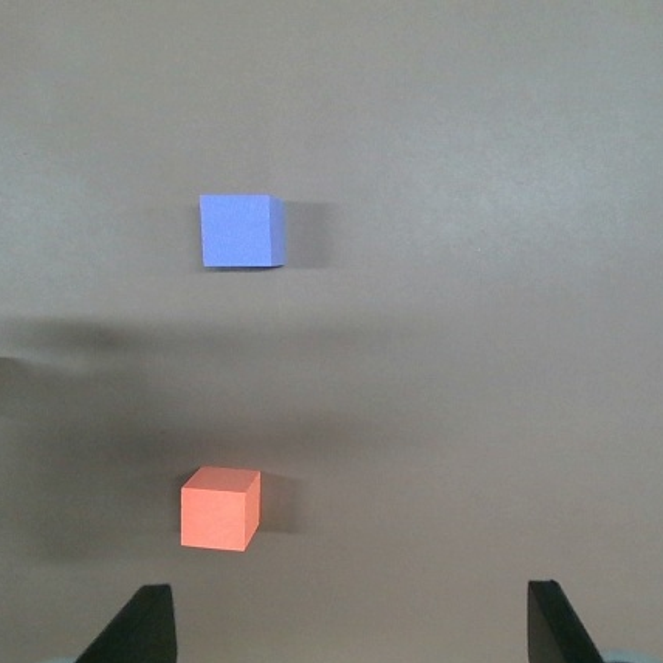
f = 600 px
with the blue block at (240, 225) stationary, does the gripper need to move left to line up with it? Yes.
The orange block at (220, 496) stays where it is. Does the blue block at (240, 225) need to move up or down in the image to get there? Down.
Based on the image, should the gripper go right or left to steer clear of the orange block at (220, 496)? Right.
